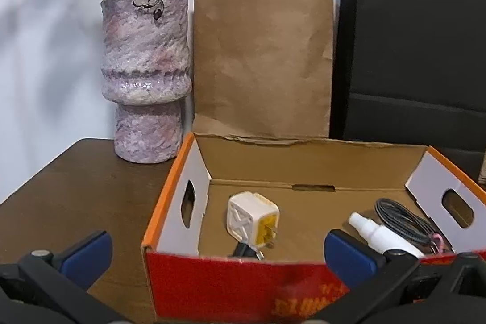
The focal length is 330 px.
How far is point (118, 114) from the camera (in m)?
0.480
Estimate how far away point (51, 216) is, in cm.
34.9
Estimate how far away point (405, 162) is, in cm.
40.6
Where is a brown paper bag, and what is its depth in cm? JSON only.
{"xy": [261, 39], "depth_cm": 44.9}
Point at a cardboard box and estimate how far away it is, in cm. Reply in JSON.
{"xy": [318, 182], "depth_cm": 42.7}
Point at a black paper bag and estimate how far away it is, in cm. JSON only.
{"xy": [420, 28], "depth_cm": 36.5}
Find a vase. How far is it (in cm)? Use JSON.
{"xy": [147, 57], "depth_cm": 41.5}
